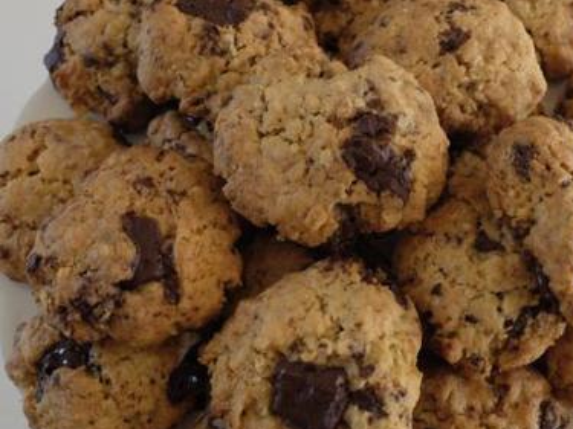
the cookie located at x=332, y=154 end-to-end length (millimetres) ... 66
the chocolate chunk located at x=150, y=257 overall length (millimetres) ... 29
